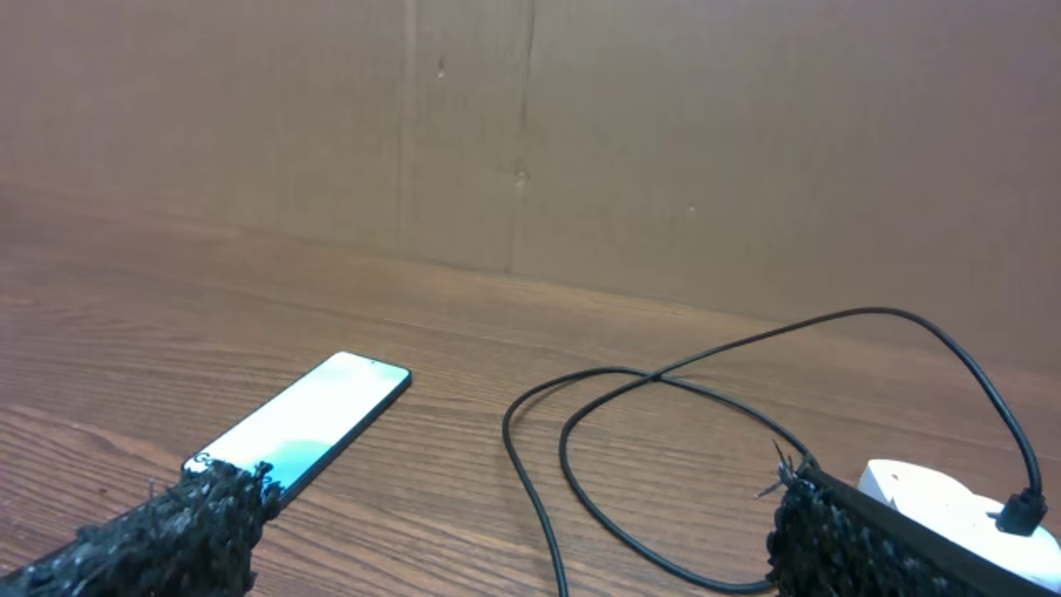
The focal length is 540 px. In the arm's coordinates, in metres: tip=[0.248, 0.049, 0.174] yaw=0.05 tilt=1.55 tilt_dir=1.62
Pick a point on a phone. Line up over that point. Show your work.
Phone: at (300, 430)
Spot straight below the gripper: below the picture
Error right in the picture ≈ -0.140 m
Error up in the picture ≈ 0.221 m
Picture right, in the arm's axes = (cos(yaw), sin(yaw)) = (cos(0.05), sin(0.05)) = (0.999, 0.050)
Picture up, in the arm's axes = (-sin(yaw), cos(yaw)) = (-0.050, 0.999)
Move = error right × picture right + error up × picture up = -0.140 × (0.999, 0.050) + 0.221 × (-0.050, 0.999) = (-0.151, 0.214) m
Target = tip + move = (0.248, 0.049) + (-0.151, 0.214) = (0.097, 0.263) m
Length of the move = √((-0.151)² + 0.214²) = 0.262 m
Lined up before moving (within 0.02 m)? 0.262 ≥ 0.02, so no
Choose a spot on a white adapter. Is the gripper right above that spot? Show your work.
White adapter: at (912, 488)
Spot straight below the gripper: below the picture
Error right in the picture ≈ 0.261 m
Error up in the picture ≈ 0.184 m
Picture right, in the arm's axes = (cos(yaw), sin(yaw)) = (cos(0.05), sin(0.05)) = (0.999, 0.050)
Picture up, in the arm's axes = (-sin(yaw), cos(yaw)) = (-0.050, 0.999)
Move = error right × picture right + error up × picture up = 0.261 × (0.999, 0.050) + 0.184 × (-0.050, 0.999) = (0.252, 0.197) m
Target = tip + move = (0.248, 0.049) + (0.252, 0.197) = (0.500, 0.246) m
Length of the move = √(0.252² + 0.197²) = 0.320 m
Lined up (within 0.02 m)? 0.320 ≥ 0.02, so no
